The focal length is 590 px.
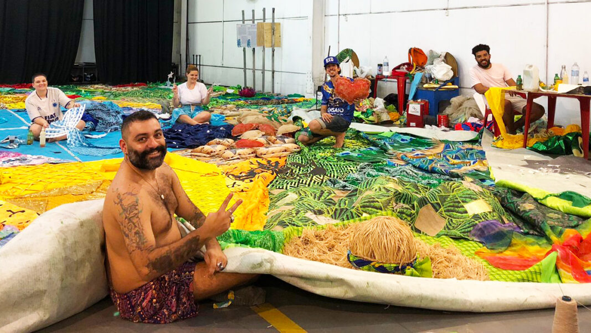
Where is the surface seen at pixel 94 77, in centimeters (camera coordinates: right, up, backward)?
(-637, 282, -1855)

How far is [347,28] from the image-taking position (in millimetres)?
12930

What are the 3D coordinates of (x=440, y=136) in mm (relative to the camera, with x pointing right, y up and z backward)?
(2071, 425, -8383)

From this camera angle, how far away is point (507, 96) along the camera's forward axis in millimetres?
8320

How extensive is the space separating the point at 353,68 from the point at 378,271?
28.9 feet

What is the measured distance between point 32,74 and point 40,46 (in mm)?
872

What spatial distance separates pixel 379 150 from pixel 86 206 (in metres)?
4.88

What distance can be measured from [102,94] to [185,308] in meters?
12.6

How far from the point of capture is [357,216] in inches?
166

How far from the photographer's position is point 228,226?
118 inches

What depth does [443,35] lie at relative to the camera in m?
10.6

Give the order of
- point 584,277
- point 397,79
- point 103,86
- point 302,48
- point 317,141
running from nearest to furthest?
1. point 584,277
2. point 317,141
3. point 397,79
4. point 302,48
5. point 103,86

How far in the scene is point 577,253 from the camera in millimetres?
3746

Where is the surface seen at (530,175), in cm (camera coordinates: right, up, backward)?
(246, -10, -613)

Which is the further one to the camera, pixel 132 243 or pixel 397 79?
pixel 397 79

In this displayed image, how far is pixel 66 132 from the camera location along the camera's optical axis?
803cm

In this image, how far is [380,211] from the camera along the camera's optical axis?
4254mm

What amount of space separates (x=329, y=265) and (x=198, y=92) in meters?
6.81

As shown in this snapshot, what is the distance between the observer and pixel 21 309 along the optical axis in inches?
109

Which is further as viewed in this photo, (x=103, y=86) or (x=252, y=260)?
(x=103, y=86)

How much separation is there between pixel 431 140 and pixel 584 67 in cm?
242

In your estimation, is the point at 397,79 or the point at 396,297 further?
the point at 397,79

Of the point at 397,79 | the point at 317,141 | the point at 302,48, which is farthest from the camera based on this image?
the point at 302,48
